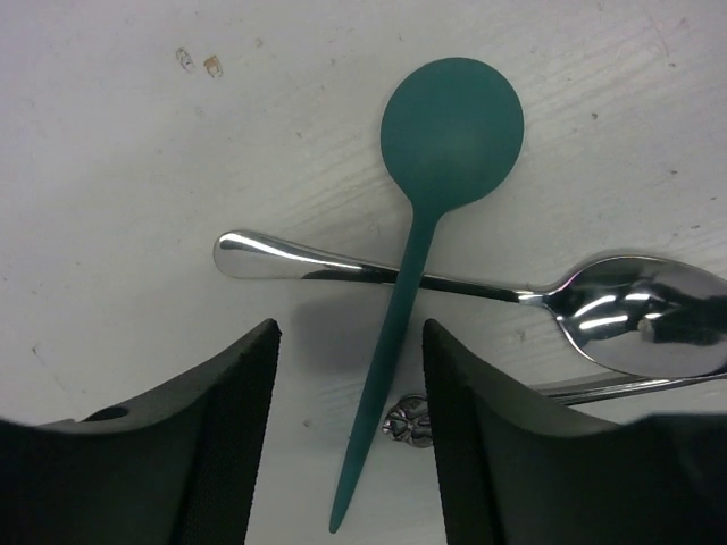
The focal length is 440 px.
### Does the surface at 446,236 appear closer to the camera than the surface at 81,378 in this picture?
Yes.

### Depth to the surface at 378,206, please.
0.148 meters.

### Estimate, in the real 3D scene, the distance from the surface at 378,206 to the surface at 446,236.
0.025 meters.

